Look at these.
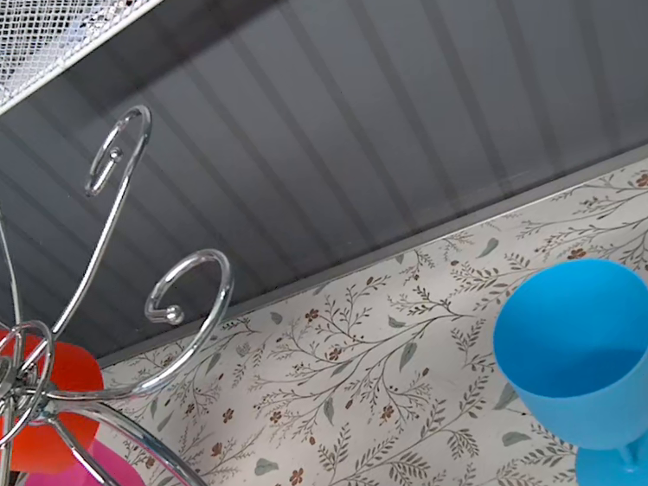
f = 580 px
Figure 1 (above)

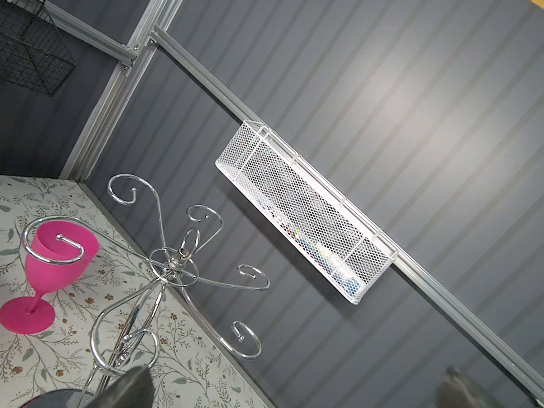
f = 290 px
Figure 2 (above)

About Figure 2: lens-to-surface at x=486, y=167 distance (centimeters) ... 53.2
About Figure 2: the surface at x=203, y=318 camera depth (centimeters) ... 78.5
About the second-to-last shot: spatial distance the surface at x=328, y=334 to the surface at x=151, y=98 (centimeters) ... 29.3
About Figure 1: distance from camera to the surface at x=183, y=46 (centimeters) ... 58.5
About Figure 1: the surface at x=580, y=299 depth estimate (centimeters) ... 33.2
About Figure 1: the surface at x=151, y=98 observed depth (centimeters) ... 62.4
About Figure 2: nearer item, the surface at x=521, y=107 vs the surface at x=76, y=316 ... surface at x=521, y=107
